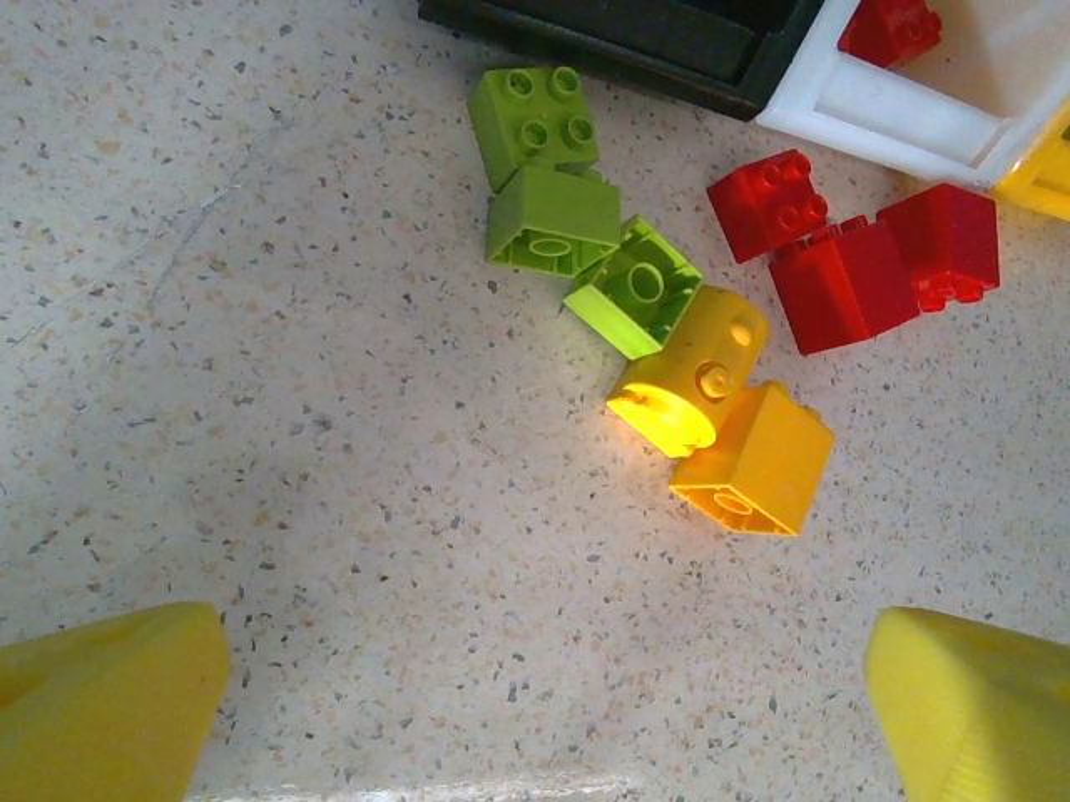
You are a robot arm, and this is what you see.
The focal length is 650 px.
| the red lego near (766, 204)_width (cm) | 3.6 |
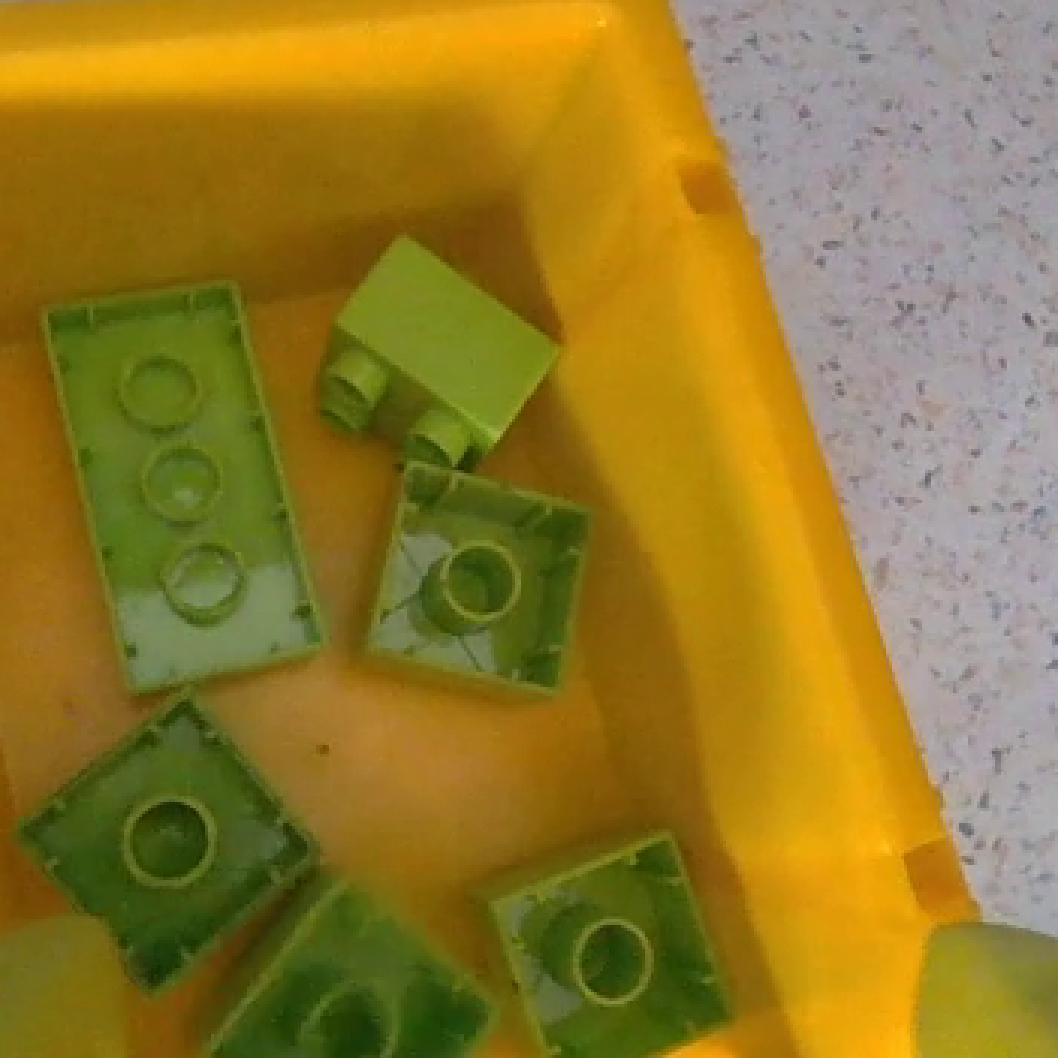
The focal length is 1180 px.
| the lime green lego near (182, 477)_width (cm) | 3.1 |
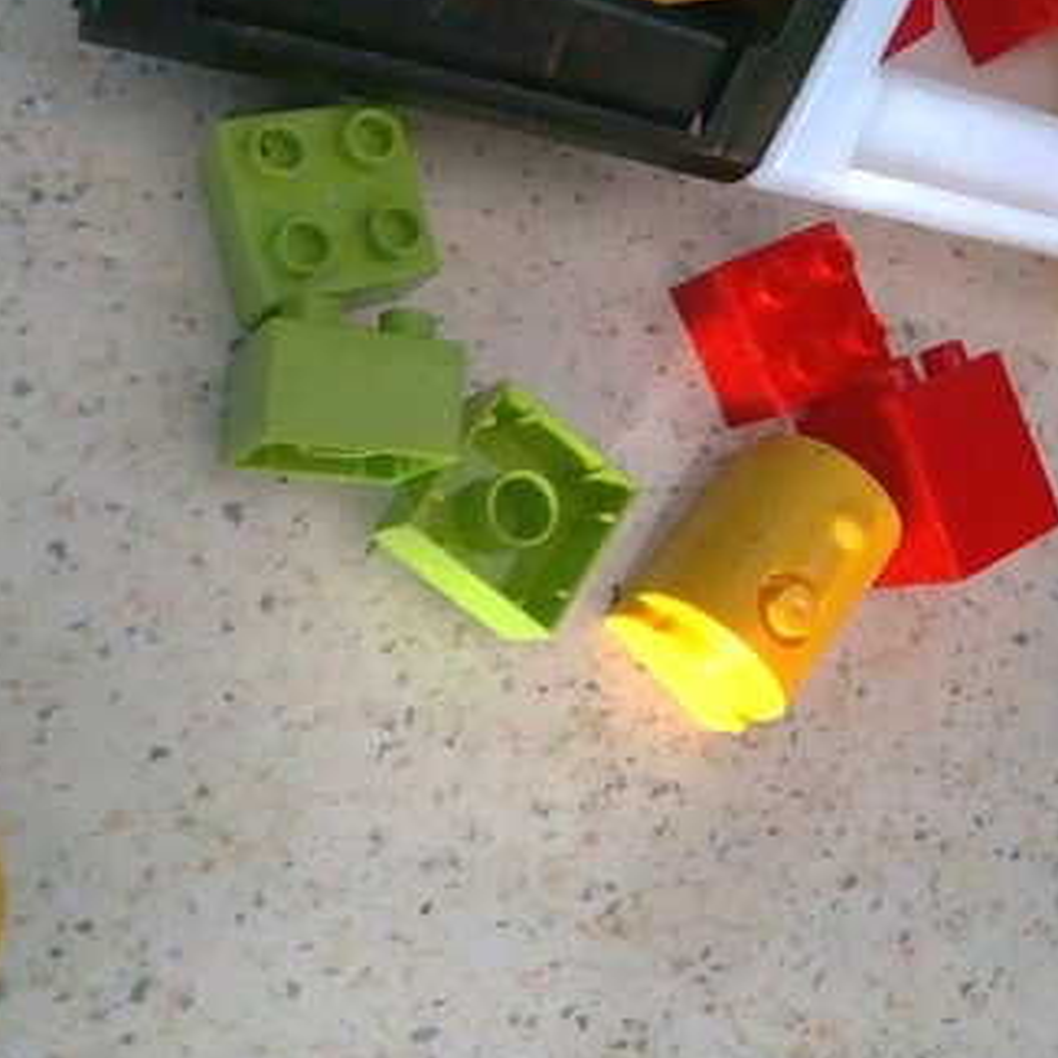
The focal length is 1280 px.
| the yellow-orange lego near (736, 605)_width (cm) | 3.4 |
